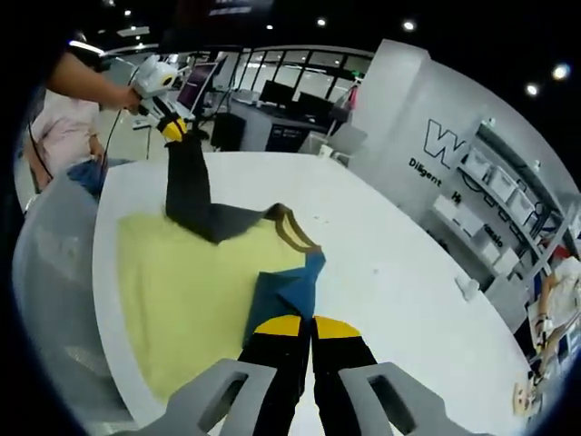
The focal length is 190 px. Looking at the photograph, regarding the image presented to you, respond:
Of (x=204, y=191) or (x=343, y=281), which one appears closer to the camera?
(x=204, y=191)

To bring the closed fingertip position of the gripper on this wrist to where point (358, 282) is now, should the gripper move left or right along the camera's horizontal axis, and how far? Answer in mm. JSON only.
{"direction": "right", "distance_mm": 122}

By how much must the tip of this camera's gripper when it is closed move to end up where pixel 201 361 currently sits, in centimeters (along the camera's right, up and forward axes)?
(-14.8, -13.1, 6.2)

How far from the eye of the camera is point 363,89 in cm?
206.8

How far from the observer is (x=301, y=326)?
3.52 inches

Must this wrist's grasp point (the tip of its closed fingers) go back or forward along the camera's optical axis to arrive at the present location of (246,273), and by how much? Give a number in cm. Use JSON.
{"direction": "forward", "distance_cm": 20.7}

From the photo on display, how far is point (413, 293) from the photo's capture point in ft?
1.483

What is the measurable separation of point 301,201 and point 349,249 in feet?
0.713

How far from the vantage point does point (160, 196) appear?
39.3 cm

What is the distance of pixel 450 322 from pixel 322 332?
0.606 meters

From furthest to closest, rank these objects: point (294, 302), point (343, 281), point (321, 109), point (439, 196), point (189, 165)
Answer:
point (321, 109), point (439, 196), point (343, 281), point (189, 165), point (294, 302)

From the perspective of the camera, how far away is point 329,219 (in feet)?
1.921

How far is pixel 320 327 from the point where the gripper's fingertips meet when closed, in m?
0.037

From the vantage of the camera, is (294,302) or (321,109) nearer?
(294,302)

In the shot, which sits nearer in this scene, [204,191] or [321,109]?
[204,191]

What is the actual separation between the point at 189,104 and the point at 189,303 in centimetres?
75.7

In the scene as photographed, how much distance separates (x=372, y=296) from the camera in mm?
399

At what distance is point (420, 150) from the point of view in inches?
79.82

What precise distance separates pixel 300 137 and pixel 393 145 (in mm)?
1285

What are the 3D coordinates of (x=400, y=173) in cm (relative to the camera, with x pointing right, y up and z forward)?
(136.3, 73.4, 230.7)

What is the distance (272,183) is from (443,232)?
7.723 feet

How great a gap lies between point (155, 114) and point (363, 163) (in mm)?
2531

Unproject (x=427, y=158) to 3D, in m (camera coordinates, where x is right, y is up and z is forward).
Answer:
(1.641, 0.889, 2.000)

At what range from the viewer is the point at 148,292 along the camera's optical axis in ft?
0.738

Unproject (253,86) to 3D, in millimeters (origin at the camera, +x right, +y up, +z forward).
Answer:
(-1420, 4196, 4514)

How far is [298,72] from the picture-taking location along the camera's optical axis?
3.452 metres

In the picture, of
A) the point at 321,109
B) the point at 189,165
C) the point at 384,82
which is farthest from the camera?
the point at 321,109
